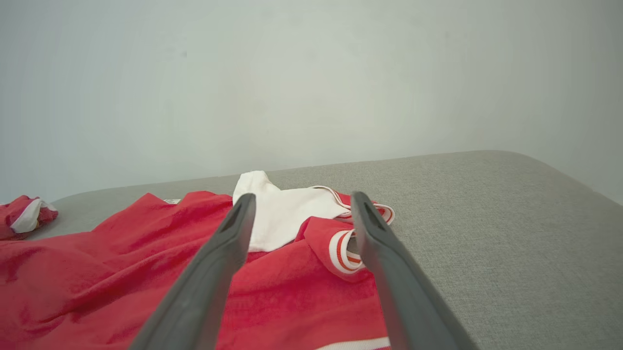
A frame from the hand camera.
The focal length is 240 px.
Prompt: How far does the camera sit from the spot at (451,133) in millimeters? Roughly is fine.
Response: 565

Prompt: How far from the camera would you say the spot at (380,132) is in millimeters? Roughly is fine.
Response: 580

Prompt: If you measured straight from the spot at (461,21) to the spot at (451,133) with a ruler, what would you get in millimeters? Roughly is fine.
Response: 231

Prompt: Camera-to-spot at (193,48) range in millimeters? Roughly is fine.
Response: 533

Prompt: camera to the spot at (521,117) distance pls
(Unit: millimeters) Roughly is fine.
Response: 532

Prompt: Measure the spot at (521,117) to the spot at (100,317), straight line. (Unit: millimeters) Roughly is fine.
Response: 803

